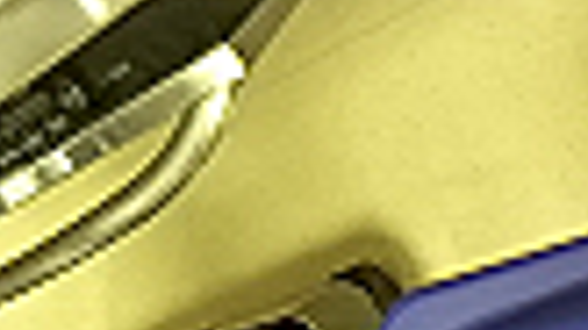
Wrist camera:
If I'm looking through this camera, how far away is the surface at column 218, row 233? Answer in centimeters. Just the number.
110.2
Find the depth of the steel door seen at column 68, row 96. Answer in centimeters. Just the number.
29.5
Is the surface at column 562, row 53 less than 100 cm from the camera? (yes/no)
Yes
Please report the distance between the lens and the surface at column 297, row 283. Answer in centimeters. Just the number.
100.8
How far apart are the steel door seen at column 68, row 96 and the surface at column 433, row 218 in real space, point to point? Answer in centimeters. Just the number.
68.3
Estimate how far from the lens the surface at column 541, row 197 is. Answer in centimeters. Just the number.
82.7
